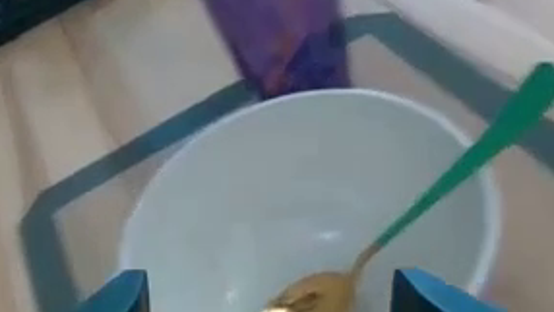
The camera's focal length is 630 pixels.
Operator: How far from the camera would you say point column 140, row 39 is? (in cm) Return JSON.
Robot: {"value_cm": 52.2}
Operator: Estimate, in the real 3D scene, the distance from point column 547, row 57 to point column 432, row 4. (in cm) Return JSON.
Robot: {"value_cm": 9.4}
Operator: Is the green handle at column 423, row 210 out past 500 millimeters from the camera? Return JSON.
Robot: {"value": false}
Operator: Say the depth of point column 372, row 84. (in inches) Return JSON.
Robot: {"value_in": 15.9}
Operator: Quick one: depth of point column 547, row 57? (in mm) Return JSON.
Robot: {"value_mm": 381}
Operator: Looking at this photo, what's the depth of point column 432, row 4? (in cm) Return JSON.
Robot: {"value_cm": 44.5}
